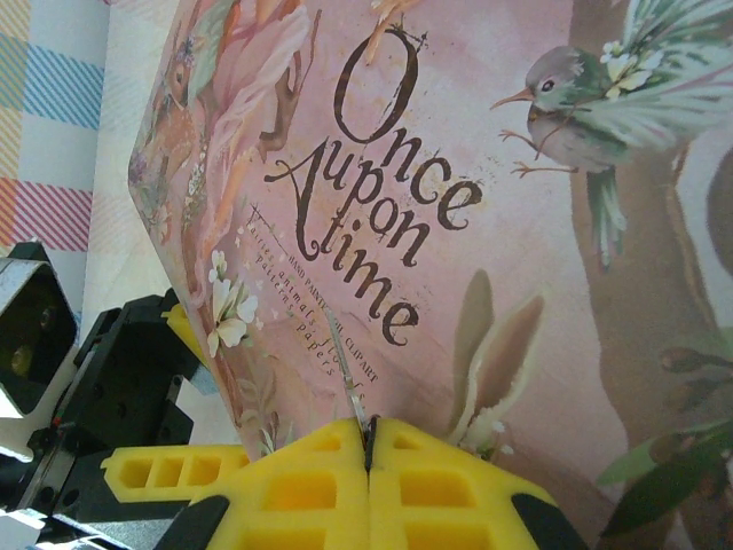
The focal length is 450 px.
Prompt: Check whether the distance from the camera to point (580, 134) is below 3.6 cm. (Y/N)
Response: N

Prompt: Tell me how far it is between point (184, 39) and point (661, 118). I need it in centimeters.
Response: 18.4 cm

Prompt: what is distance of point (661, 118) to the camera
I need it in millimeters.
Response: 65 mm

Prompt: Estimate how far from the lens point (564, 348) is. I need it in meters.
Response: 0.074 m

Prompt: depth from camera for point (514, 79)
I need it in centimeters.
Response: 8.2 cm

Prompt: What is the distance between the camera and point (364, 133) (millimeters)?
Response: 110 mm

